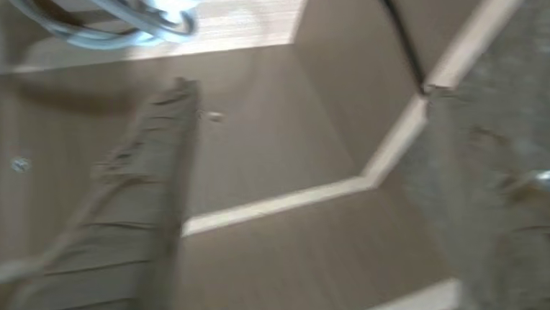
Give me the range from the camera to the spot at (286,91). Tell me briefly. 32.7 cm from the camera.
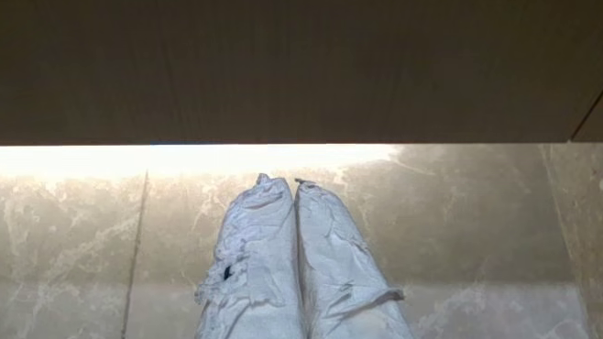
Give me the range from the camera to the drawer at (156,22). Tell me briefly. 46.4 cm from the camera.
